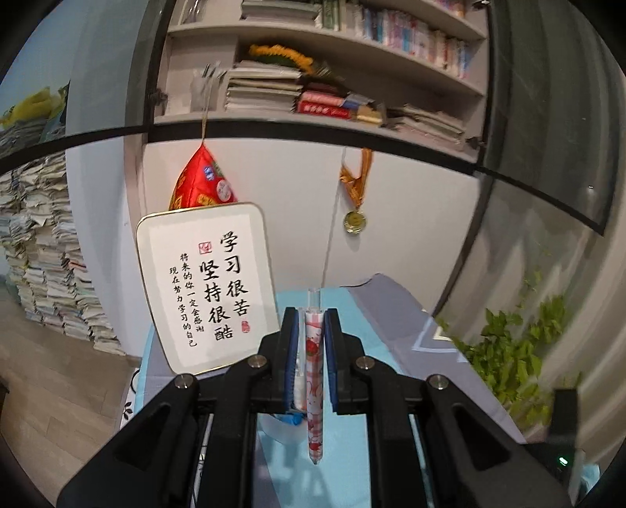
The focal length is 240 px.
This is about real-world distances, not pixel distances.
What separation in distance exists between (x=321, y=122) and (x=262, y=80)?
195 mm

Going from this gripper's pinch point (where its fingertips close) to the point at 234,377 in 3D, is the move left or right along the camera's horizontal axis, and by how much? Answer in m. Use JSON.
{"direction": "left", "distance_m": 0.026}

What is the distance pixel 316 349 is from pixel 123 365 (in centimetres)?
109.5

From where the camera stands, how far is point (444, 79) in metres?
0.544

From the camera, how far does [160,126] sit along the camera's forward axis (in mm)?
448

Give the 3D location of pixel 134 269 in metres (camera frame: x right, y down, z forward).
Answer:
(-0.496, 0.041, 0.528)

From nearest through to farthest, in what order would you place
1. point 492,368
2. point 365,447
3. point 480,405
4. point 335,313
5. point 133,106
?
point 335,313
point 365,447
point 480,405
point 133,106
point 492,368

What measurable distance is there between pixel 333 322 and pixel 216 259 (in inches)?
10.21

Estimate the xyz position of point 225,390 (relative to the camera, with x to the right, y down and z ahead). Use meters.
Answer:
(-0.028, 0.043, 0.063)

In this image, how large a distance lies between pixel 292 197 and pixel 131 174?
42.5cm

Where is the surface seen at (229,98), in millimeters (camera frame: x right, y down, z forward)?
(-218, -403, 491)

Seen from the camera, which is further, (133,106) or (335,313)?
(133,106)

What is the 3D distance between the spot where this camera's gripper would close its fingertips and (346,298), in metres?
0.405

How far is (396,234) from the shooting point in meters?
0.715

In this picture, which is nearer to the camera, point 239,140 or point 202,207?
point 202,207

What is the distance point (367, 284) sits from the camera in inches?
23.21

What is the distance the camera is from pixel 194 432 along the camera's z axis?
50 millimetres

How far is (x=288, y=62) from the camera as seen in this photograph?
1.647 feet

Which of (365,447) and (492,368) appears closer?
(365,447)

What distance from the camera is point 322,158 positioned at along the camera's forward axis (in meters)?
0.561

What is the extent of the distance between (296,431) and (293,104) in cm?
66.5

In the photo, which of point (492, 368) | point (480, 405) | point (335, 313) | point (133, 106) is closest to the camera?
point (335, 313)

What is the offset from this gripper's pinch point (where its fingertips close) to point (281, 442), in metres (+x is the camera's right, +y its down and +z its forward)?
(-0.041, 0.203, 0.104)

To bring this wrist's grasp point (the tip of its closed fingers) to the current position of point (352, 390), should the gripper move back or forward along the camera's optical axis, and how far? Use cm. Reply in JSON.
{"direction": "back", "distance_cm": 6.1}

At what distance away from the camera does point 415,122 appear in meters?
0.667

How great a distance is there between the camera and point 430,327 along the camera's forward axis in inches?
18.17

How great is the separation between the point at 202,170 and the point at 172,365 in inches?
15.04
